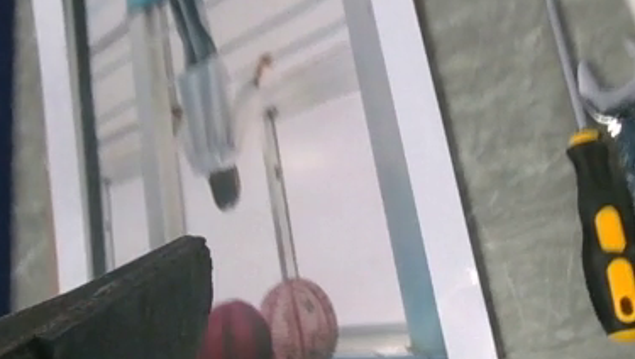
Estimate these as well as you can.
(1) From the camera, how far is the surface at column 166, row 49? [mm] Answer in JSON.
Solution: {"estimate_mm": 531}
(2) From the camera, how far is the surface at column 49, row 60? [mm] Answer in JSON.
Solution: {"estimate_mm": 592}
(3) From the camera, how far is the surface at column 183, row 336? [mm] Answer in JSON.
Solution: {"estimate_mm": 141}
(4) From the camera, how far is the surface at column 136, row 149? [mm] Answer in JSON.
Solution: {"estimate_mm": 531}
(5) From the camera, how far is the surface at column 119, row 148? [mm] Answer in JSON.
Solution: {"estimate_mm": 539}
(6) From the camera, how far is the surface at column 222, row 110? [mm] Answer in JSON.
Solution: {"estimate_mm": 497}
